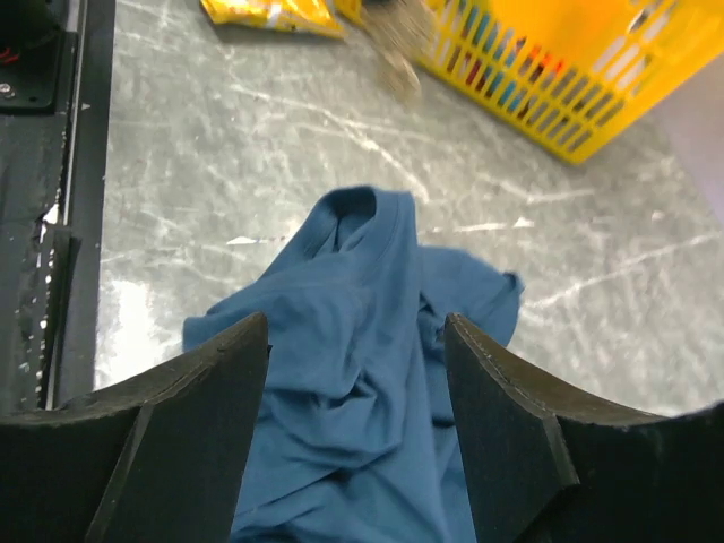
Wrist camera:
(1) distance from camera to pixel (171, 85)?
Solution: About 46.8cm.
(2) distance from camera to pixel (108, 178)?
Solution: About 40.4cm.
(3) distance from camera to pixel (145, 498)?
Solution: About 7.0cm.
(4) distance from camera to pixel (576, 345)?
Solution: About 43.7cm.
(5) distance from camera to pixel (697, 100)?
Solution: About 59.4cm.
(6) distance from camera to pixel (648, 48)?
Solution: About 39.9cm.
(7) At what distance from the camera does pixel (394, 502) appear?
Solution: Close to 26.7cm.
